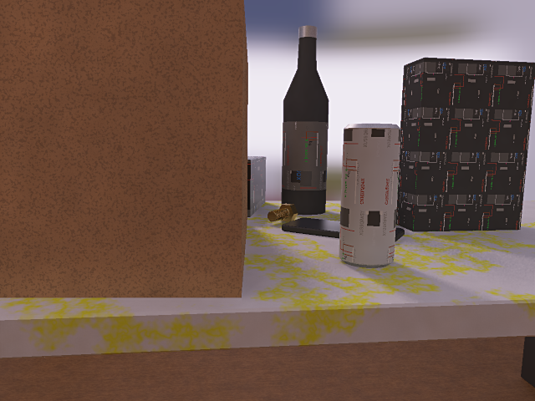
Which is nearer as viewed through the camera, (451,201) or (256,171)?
(451,201)

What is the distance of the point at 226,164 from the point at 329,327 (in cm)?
13.9

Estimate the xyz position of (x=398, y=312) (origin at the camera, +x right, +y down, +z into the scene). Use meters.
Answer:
(0.095, 0.082, 0.307)

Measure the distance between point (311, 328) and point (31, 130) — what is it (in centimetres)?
24.1

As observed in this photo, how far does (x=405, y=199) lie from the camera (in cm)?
58.6

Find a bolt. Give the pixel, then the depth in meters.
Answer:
[283, 213], 0.608 meters

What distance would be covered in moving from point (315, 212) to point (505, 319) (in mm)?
391

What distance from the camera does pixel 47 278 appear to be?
308 mm

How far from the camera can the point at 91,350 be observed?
0.285 meters

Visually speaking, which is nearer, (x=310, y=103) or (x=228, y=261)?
(x=228, y=261)

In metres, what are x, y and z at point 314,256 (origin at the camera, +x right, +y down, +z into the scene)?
(0.049, 0.058, 0.432)

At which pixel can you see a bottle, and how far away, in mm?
(305, 132), 668 mm

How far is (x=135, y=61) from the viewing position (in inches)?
11.40

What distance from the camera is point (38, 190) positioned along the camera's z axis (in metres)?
0.299

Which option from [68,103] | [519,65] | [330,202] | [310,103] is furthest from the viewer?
[330,202]

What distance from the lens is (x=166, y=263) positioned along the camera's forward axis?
310 mm

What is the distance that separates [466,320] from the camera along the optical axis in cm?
31.4

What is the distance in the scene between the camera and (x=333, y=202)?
0.836 metres

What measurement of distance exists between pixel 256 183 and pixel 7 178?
439mm
